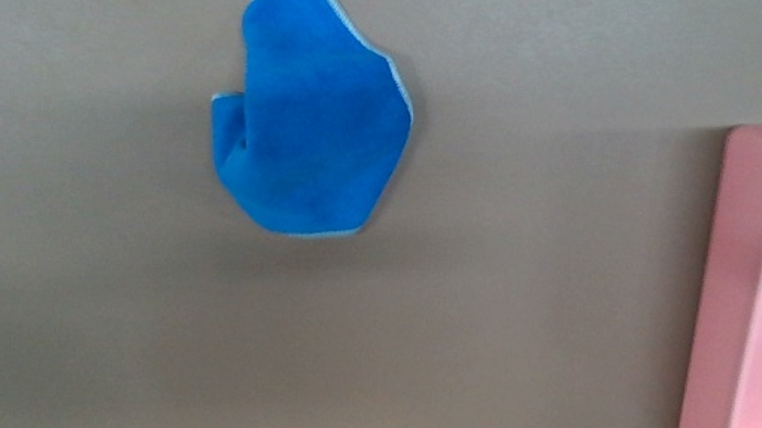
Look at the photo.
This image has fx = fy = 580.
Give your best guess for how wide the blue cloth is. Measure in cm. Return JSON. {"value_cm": 15.4}
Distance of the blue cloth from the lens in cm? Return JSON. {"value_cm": 43.7}
